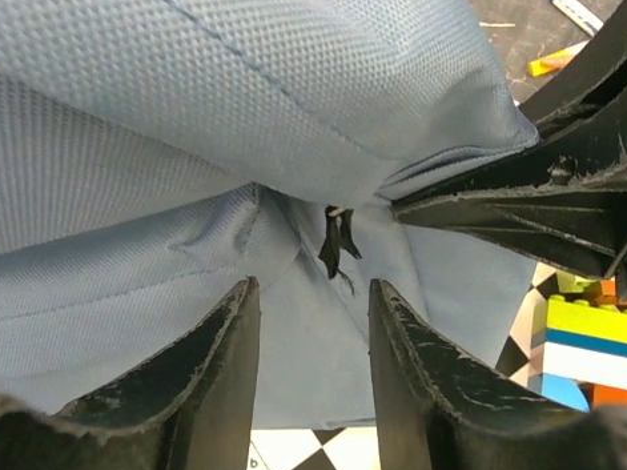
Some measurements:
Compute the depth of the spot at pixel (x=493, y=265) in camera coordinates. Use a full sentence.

In this image, the depth of the spot at pixel (x=493, y=265) is roughly 9.0 in.

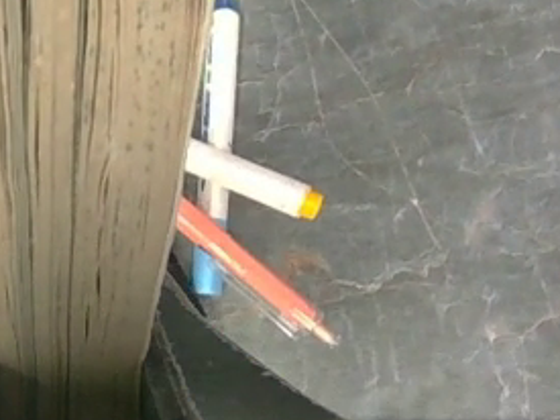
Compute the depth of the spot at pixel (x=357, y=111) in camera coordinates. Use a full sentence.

In this image, the depth of the spot at pixel (x=357, y=111) is roughly 15.0 in.

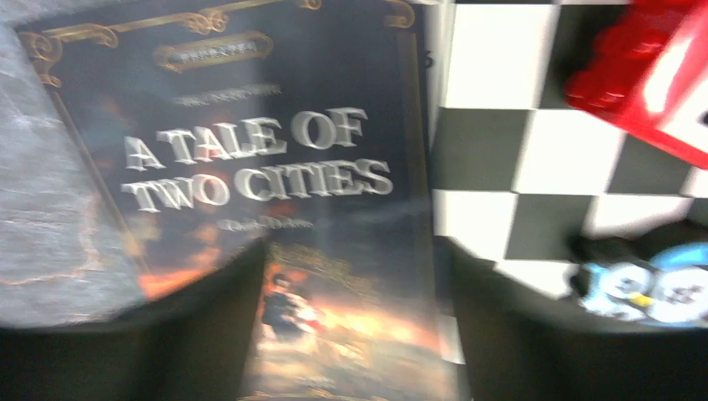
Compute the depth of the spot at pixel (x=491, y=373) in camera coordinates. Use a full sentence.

In this image, the depth of the spot at pixel (x=491, y=373) is roughly 3.8 in.

